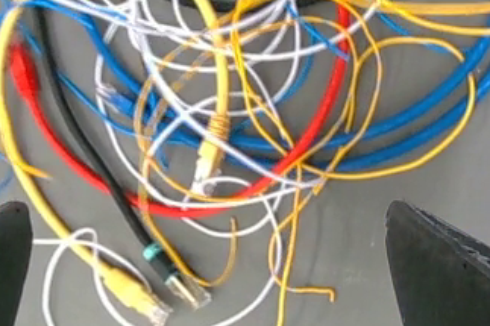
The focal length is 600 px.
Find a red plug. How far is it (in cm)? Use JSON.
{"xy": [21, 61], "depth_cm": 36.9}
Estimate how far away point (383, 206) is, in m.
0.289
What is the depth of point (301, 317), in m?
0.304
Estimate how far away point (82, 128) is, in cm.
35.9
